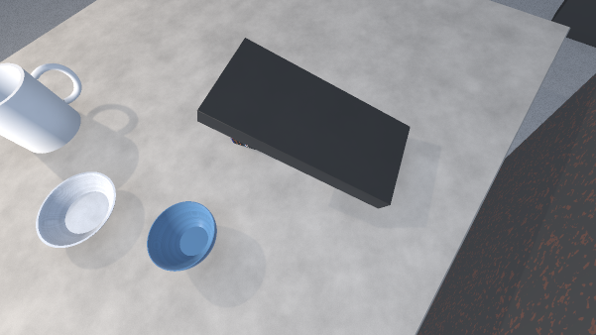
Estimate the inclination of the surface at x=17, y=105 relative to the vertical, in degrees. 0 deg
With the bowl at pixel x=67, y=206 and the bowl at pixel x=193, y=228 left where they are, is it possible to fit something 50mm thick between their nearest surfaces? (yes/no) yes
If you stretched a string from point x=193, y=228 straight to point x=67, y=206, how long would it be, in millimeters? 186mm
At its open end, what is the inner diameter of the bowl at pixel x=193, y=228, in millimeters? 79mm
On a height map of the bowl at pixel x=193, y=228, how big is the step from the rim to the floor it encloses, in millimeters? 37mm
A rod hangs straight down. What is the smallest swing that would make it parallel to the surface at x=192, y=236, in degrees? 90 deg
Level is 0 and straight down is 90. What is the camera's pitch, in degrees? 64 deg
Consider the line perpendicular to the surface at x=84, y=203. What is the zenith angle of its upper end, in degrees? 0 deg
